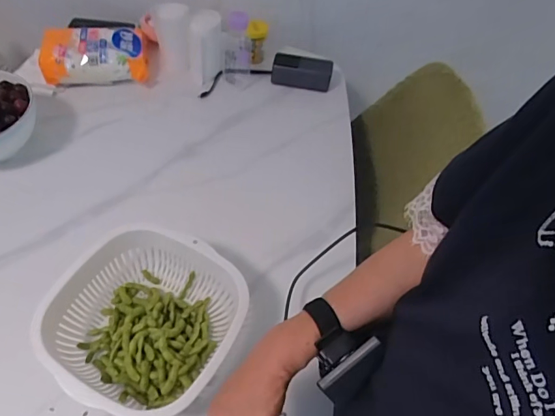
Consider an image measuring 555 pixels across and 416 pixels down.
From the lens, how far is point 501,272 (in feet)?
0.91

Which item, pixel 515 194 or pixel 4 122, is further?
pixel 4 122

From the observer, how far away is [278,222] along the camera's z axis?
0.77m

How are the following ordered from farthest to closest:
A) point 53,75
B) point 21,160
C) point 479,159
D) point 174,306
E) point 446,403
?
point 53,75
point 21,160
point 174,306
point 479,159
point 446,403

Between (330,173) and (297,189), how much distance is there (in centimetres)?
7.8

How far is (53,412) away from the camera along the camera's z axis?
20.92 inches

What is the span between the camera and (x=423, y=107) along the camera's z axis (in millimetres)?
950

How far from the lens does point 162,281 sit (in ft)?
2.18

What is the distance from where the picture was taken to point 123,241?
0.62 m

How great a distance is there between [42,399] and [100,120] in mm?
558

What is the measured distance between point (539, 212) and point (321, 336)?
0.649 ft

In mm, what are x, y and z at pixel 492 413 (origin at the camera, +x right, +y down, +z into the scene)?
(119, 116, 252)

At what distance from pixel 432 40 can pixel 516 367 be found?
121.3 centimetres

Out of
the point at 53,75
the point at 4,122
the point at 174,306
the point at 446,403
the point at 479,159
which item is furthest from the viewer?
the point at 53,75

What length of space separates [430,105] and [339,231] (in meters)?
0.36

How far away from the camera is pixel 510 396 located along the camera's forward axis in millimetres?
242

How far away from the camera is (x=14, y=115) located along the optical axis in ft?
2.37

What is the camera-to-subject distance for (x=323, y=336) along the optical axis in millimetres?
387

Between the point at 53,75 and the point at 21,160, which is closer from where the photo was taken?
the point at 21,160

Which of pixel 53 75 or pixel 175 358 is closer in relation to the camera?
pixel 175 358

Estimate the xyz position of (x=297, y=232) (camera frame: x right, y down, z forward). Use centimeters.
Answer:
(3.1, 4.3, 76.2)

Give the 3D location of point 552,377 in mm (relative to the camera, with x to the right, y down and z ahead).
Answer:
(132, 82, 221)

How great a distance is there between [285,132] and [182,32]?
32.2cm
